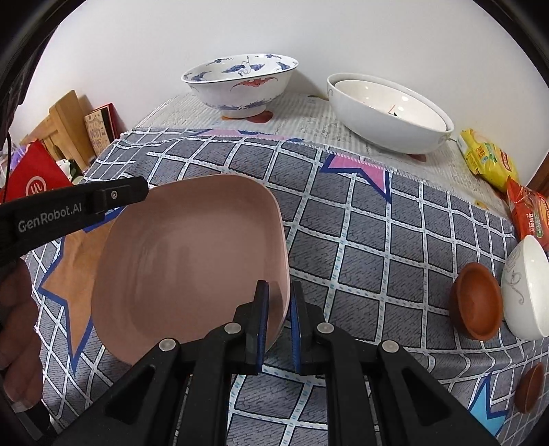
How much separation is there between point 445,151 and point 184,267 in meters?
0.423

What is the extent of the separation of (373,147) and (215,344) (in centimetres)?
28.9

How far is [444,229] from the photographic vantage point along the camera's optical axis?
0.177 m

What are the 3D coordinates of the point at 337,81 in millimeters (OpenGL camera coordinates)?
(90, 235, -257)

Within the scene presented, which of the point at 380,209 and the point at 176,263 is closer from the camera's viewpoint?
the point at 176,263

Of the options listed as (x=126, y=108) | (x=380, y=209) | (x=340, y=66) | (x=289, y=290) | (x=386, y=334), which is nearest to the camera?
(x=289, y=290)

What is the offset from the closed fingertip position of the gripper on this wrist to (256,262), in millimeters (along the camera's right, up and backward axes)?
(-16, 17, -16)

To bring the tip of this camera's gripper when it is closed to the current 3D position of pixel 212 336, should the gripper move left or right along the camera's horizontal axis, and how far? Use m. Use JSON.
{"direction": "left", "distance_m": 0.025}

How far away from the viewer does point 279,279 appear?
123mm

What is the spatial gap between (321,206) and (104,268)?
0.642ft

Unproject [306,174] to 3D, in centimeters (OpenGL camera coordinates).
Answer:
(2.8, 5.9, -20.4)

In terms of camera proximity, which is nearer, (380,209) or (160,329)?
(160,329)

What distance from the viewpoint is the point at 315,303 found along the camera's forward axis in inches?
5.67

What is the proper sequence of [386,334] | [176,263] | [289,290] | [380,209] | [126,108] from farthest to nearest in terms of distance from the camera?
[126,108] > [380,209] > [176,263] > [386,334] > [289,290]

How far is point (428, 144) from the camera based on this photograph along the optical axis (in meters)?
0.192

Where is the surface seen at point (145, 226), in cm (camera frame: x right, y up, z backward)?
(-11.2, 0.6, -15.4)

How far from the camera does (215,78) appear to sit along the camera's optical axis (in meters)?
0.295

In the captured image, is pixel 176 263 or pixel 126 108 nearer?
pixel 176 263

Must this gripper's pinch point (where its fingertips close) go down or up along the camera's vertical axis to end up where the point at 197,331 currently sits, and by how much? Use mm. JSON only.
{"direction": "down", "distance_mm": 27}

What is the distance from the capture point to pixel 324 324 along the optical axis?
7.7cm

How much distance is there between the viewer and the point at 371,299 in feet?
0.476

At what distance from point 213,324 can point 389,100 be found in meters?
0.408

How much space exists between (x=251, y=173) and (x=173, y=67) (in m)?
0.409

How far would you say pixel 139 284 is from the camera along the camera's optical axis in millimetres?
140

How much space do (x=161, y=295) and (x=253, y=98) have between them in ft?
0.840

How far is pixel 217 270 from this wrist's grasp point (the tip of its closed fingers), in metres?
0.049

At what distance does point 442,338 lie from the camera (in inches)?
4.72
